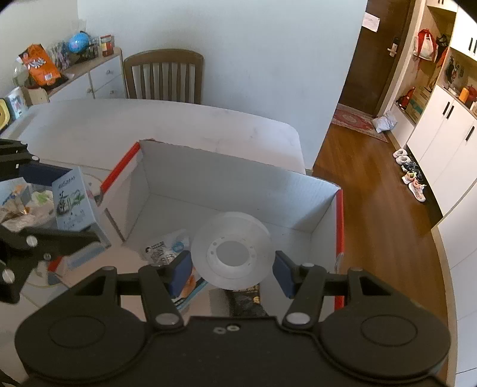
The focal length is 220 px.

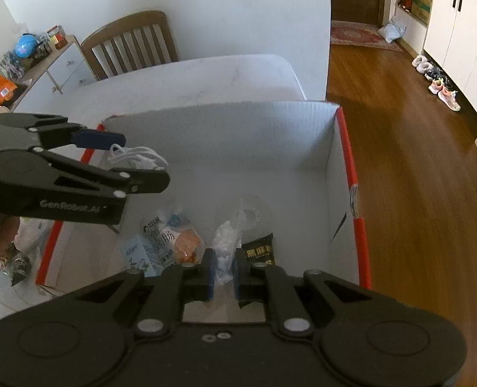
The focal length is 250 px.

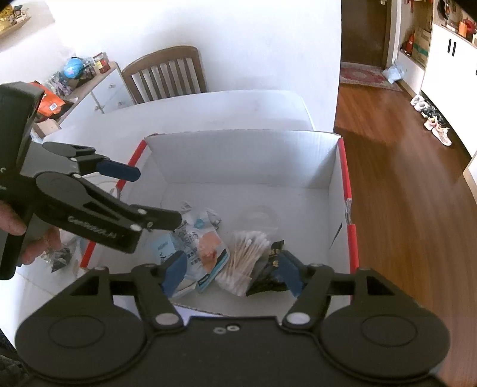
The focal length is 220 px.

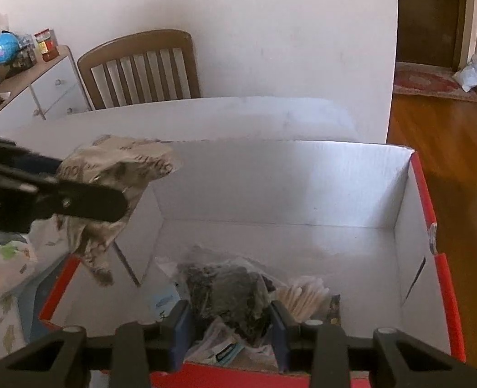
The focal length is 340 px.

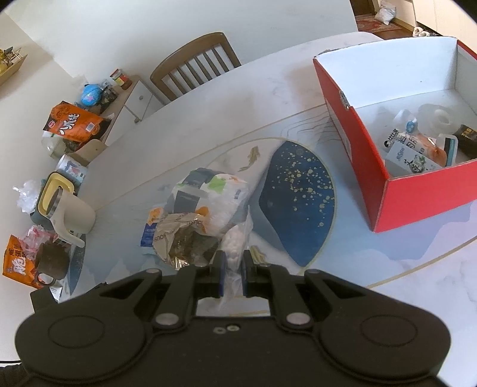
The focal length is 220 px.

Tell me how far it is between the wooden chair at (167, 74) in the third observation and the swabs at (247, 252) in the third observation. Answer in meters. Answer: The actual distance between the wooden chair at (167, 74) in the third observation and the swabs at (247, 252) in the third observation is close to 1.155 m.
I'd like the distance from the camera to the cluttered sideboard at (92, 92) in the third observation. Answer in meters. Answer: The distance from the camera to the cluttered sideboard at (92, 92) in the third observation is 0.879 m.
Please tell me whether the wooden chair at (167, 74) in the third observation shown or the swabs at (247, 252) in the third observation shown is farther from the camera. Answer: As for the wooden chair at (167, 74) in the third observation shown and the swabs at (247, 252) in the third observation shown, the farther away is the wooden chair.
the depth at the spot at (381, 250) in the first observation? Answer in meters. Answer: The spot at (381, 250) in the first observation appears at a camera distance of 1.137 m.
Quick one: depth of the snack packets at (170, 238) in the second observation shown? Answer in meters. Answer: The snack packets at (170, 238) in the second observation shown is at a depth of 0.261 m.
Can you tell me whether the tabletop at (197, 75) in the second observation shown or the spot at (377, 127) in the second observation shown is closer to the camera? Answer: Of the tabletop at (197, 75) in the second observation shown and the spot at (377, 127) in the second observation shown, the camera is closer to the tabletop at (197, 75) in the second observation shown.
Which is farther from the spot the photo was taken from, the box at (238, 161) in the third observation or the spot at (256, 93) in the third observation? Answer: Between the box at (238, 161) in the third observation and the spot at (256, 93) in the third observation, the one lying at greater depth is the spot at (256, 93) in the third observation.
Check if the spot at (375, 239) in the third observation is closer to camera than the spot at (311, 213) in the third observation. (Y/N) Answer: N.
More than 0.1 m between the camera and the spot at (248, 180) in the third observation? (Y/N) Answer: Y.
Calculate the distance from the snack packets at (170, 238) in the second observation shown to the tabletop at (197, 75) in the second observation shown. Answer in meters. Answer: Taking depth into account, the snack packets at (170, 238) in the second observation shown and the tabletop at (197, 75) in the second observation shown are 0.376 m apart.
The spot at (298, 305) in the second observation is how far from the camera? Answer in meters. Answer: The camera sees the spot at (298, 305) in the second observation at a depth of 0.067 m.
